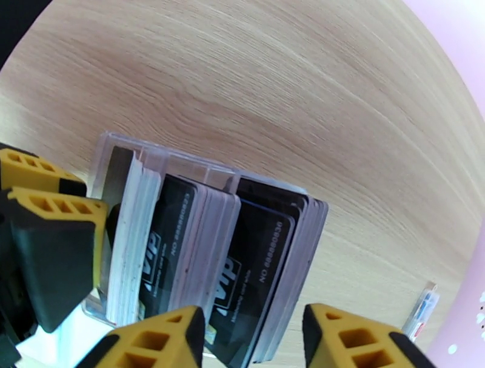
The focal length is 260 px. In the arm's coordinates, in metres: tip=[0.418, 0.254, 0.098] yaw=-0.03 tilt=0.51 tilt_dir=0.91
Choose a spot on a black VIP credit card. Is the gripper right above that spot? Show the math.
Black VIP credit card: at (258, 249)
Spot straight below the gripper: (247, 304)
Error right in the image ≈ 0.006 m
Error up in the image ≈ 0.023 m
Image right, in the arm's axes = (cos(yaw), sin(yaw)) = (cos(-0.03), sin(-0.03)) = (1.000, -0.030)
Image up, in the arm's axes = (-sin(yaw), cos(yaw)) = (0.030, 1.000)
Move = error right * image right + error up * image up = 0.006 * (1.000, -0.030) + 0.023 * (0.030, 1.000) = (0.007, 0.023) m
New position = tip + move = (0.418, 0.254) + (0.007, 0.023) = (0.425, 0.277) m
Length of the move = sqrt(0.007^2 + 0.023^2) = 0.024 m
Lined up (within 0.02 m)? 0.024 >= 0.02, so no
